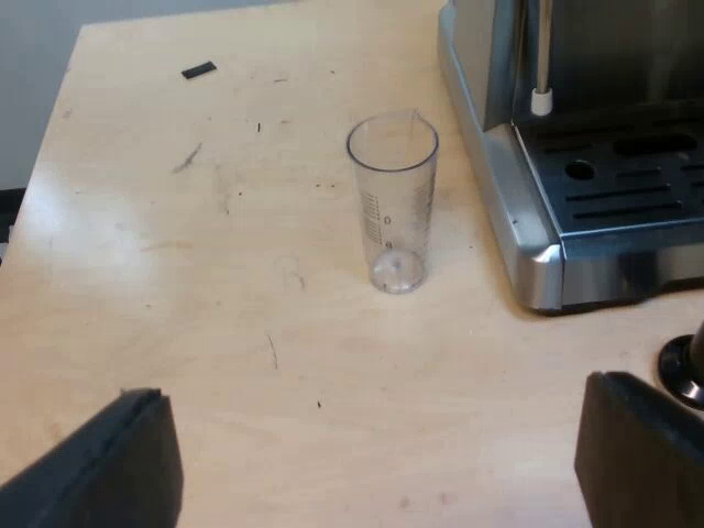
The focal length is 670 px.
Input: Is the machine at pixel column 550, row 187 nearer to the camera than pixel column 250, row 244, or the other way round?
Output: The machine at pixel column 550, row 187.
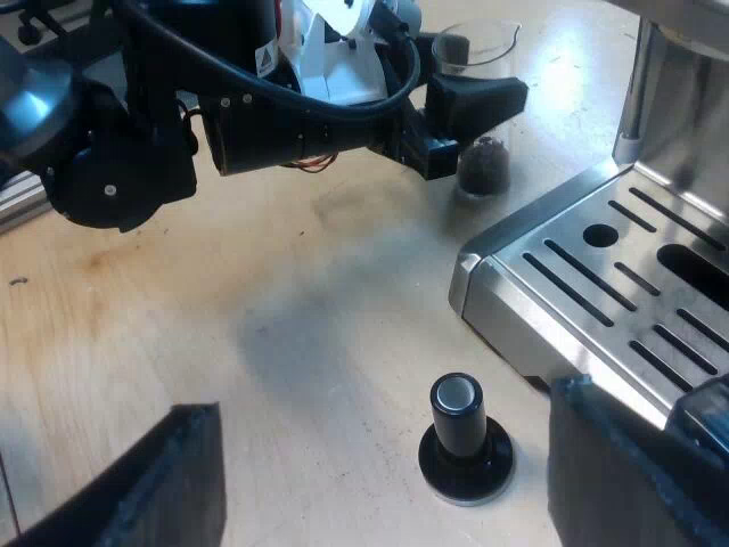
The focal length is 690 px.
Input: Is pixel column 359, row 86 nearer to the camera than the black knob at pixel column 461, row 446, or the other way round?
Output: The black knob at pixel column 461, row 446.
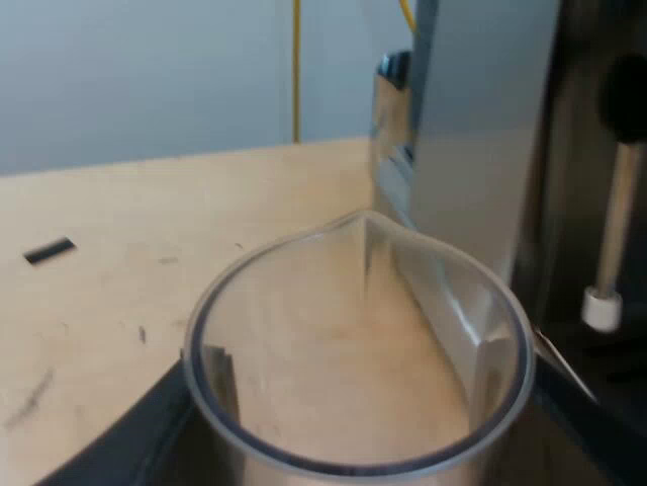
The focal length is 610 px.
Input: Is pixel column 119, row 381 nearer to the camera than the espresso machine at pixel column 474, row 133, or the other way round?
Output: The espresso machine at pixel column 474, row 133.
